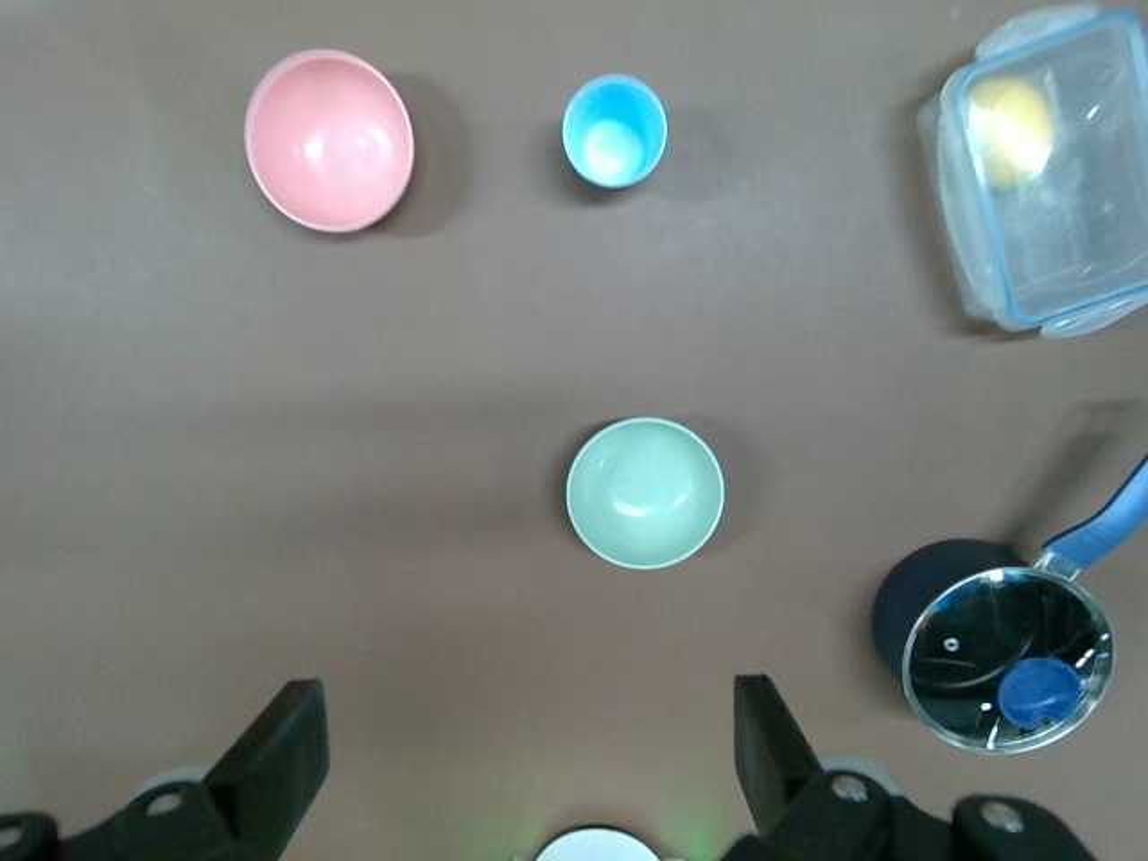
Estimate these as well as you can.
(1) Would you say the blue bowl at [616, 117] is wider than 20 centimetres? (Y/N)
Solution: N
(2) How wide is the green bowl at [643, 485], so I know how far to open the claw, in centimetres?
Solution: Close to 13.7 centimetres.
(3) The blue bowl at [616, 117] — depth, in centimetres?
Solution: That's 56.6 centimetres.
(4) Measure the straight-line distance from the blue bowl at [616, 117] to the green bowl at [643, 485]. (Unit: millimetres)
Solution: My estimate is 317 millimetres.
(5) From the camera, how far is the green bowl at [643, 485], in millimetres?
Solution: Looks like 640 millimetres.
